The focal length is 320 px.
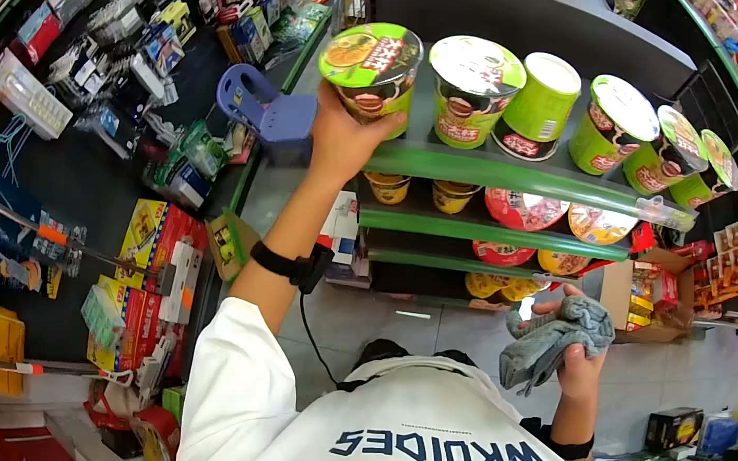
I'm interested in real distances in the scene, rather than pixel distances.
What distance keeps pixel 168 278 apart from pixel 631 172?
153.5 cm

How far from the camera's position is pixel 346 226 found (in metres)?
1.087

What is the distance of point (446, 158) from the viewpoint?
0.476 m

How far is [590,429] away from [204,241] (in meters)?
1.619

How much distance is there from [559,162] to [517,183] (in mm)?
82

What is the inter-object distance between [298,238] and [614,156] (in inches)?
17.55

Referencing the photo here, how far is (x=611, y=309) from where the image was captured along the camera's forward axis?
994mm

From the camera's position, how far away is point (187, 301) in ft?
4.154

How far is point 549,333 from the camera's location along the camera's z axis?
0.280 metres

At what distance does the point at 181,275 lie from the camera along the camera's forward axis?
1.244m

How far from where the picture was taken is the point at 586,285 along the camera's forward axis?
1.367 m

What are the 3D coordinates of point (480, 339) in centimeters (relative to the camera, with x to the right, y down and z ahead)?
(49.5, 48.9, 132.6)

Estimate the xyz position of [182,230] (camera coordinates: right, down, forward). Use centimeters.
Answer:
(-87.1, -1.3, 131.4)

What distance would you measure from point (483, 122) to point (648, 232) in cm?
58.1

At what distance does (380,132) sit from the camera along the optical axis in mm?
376

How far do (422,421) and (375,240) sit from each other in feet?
2.197

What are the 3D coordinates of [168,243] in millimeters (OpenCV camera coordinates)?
(-895, 41, 1221)

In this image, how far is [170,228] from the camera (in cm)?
122.2
